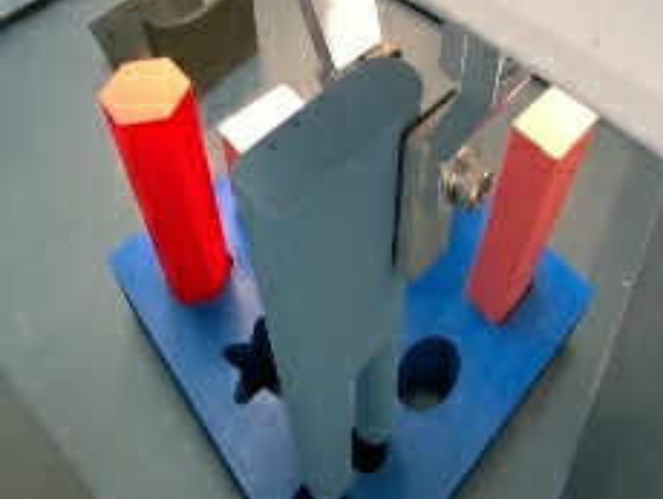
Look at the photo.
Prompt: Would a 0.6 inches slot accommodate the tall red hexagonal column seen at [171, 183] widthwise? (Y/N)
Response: N.

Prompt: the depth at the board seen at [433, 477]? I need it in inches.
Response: 9.4 inches from the camera.

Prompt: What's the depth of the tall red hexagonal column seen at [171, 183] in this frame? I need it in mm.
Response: That's 223 millimeters.

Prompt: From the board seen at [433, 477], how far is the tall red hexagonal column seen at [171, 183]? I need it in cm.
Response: Estimated: 17.5 centimeters.

